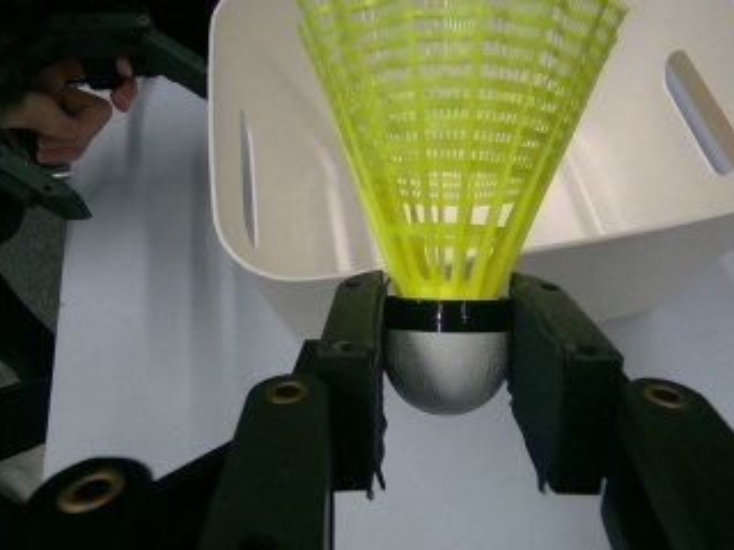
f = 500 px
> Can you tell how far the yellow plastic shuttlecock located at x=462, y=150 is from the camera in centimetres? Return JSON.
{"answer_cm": 8.3}
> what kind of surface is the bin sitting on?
It's sitting on a plain, pale flat surface that looks like a tabletop.
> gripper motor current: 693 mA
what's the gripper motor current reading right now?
The gripper motor current is 693 mA.
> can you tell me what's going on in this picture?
A dark gripper is holding a yellow shuttlecock by its base next to a white bin, with someone's hand and more dark gripper-like parts off to the left.
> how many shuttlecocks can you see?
just one
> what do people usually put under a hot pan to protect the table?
a trivet
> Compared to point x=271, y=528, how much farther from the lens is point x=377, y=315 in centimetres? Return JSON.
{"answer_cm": 3.8}
